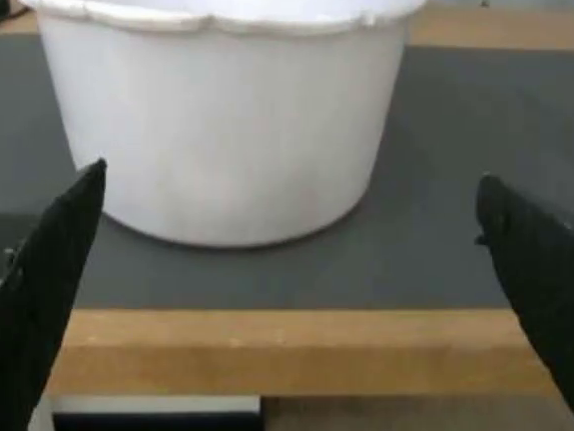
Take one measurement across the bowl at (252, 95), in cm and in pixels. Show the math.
True size ≈ 18.0 cm
Edge pixels: (56, 95), (391, 95)
Apparent size = 391 - 56 = 335 px
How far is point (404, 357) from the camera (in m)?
0.214
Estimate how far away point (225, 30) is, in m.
0.203
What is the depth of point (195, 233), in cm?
25.4
